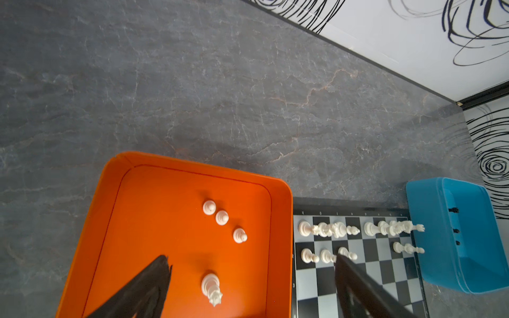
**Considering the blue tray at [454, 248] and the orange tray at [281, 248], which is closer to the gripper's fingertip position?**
the orange tray

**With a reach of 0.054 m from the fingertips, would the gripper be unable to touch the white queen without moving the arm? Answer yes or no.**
yes

